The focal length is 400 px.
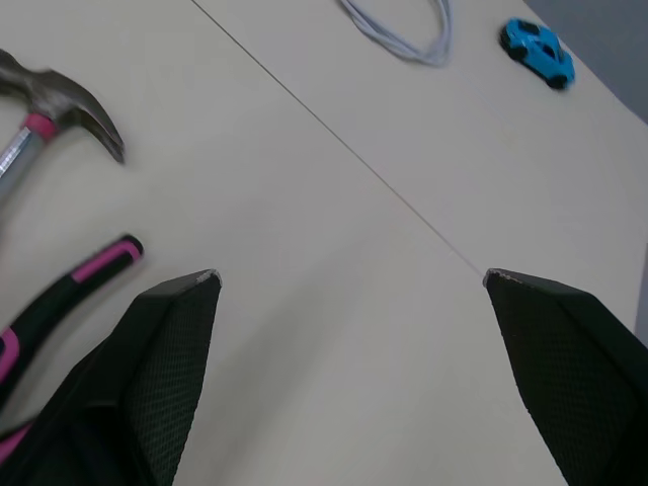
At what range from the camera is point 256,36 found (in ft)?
0.879

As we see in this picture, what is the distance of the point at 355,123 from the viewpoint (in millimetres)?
280

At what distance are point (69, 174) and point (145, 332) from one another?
0.502 ft

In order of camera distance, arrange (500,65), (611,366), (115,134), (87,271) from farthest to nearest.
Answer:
(500,65) → (115,134) → (87,271) → (611,366)

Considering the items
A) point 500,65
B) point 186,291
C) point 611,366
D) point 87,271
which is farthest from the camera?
point 500,65

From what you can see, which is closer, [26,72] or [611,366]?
[611,366]

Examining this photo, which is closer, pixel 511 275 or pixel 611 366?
pixel 611 366

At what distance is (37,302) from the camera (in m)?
0.148

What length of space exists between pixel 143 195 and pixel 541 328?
178 millimetres

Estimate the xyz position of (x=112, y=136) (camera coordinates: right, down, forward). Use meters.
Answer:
(-0.100, -0.052, 0.185)

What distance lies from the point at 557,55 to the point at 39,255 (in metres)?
0.511

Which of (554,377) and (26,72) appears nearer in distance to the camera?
(554,377)

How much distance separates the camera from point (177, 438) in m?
0.072

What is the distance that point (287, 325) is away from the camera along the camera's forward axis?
201 mm

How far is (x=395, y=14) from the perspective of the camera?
0.351m

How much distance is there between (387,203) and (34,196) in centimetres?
19.4

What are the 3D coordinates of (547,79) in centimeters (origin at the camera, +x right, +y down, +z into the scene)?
(25.8, -19.4, 45.6)

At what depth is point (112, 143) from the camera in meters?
0.186

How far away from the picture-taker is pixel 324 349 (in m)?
0.204

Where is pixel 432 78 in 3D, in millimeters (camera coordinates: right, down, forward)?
(93, -144, 340)

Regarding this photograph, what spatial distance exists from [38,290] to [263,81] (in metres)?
0.177

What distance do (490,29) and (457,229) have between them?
0.271 m

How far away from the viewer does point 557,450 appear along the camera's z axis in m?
0.072
